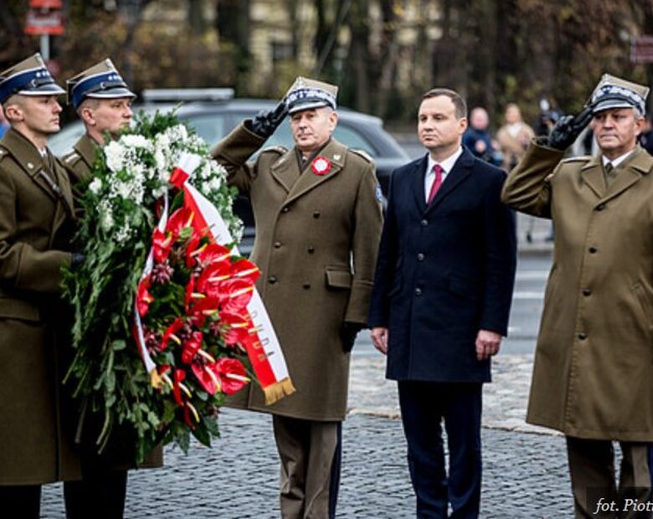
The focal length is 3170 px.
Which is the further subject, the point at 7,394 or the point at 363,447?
the point at 363,447

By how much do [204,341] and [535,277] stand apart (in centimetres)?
2717

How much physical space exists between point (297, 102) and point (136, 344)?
2.46 m

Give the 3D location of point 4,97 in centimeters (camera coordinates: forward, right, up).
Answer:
(1317, -134, 67)

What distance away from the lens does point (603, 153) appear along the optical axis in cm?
1374

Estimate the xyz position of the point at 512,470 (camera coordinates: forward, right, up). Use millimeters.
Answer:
(17412, 1022, -1160)

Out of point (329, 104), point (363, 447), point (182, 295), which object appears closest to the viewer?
point (182, 295)

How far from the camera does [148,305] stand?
12135mm

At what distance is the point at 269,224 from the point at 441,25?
56.9 m

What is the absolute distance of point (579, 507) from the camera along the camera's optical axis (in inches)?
540

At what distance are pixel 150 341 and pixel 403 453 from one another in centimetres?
637

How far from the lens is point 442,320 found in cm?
1413

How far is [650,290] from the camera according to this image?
1339cm

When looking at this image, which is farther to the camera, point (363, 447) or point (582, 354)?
point (363, 447)

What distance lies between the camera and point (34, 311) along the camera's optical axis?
42.0 feet

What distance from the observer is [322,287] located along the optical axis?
572 inches

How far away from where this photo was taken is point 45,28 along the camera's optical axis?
144 feet

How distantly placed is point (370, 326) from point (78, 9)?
49.8 metres

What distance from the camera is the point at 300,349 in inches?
574

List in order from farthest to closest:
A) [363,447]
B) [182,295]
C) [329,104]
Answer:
[363,447]
[329,104]
[182,295]

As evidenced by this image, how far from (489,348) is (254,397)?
1198 mm

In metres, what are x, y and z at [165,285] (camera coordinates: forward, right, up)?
(12.20, -0.62, -0.10)
